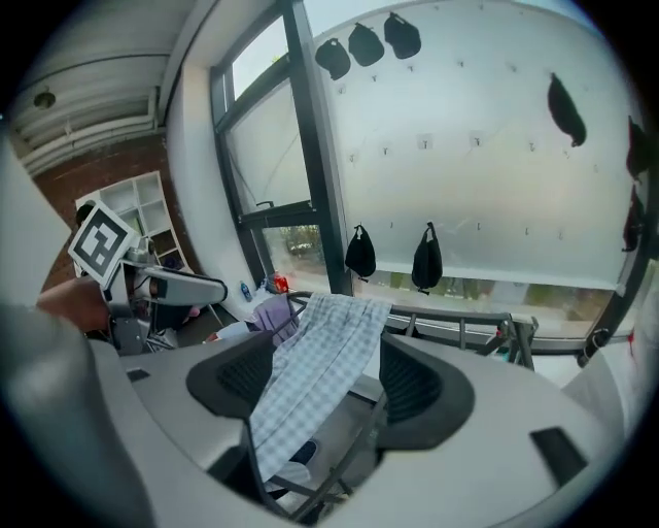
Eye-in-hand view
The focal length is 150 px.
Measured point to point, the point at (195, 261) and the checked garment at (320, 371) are 88.0 inches apart.
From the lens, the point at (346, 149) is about 23.5 inches away.
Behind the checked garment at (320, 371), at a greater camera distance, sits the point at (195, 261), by 56.1 inches.
